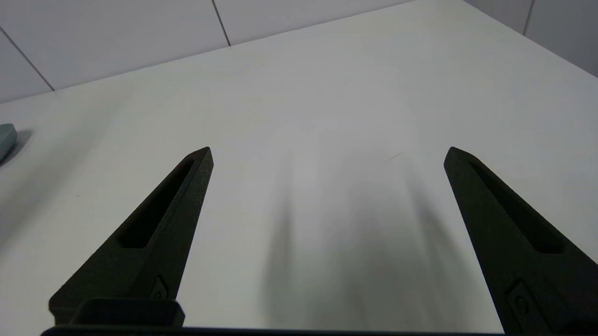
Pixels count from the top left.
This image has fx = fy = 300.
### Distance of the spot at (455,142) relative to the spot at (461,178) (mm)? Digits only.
171

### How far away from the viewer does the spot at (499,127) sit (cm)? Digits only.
27.4

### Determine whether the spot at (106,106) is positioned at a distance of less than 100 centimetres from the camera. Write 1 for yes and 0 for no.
1

